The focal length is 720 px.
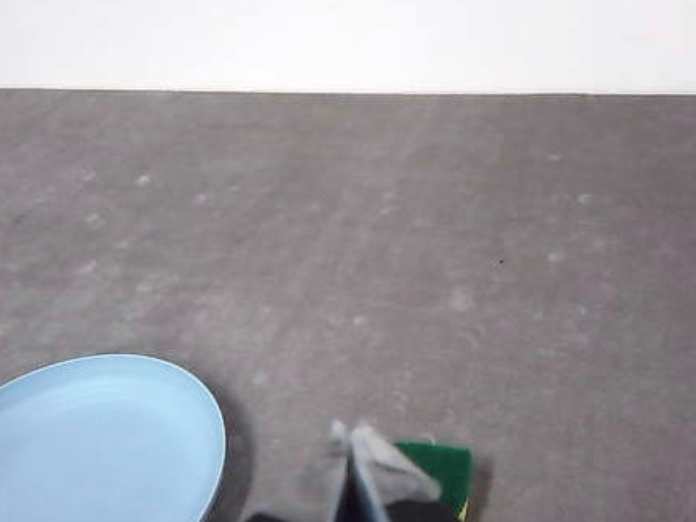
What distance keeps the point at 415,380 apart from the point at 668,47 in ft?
1.493

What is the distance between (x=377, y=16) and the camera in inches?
30.45

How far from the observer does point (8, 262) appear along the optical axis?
2.099 feet

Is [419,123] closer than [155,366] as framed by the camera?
No

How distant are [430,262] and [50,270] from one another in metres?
0.324

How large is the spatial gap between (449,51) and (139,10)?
0.358 metres

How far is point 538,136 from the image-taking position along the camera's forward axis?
699 millimetres

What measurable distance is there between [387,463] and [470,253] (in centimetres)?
47.0

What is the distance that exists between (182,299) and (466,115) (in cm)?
36.2

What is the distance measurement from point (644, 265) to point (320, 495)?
1.593 ft

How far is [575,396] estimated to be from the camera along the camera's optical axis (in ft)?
1.448

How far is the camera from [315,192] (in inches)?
26.42

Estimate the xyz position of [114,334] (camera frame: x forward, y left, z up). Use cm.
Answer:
(54.5, 17.7, -5.6)

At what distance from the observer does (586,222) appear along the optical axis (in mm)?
581

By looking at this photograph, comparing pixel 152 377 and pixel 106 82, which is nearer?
pixel 152 377

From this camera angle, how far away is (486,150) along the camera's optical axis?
2.269 feet

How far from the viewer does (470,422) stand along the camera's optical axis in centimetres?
43.6

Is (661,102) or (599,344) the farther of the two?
(661,102)

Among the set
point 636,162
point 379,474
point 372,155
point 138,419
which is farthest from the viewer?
point 372,155

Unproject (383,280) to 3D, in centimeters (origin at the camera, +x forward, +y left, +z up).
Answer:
(55.5, -2.8, -1.5)

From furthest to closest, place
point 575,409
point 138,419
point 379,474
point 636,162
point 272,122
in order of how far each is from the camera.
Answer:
point 272,122 > point 636,162 > point 138,419 > point 575,409 > point 379,474

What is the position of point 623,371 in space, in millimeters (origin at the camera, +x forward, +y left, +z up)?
(452, -174, -70)

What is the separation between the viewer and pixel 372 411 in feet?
1.486
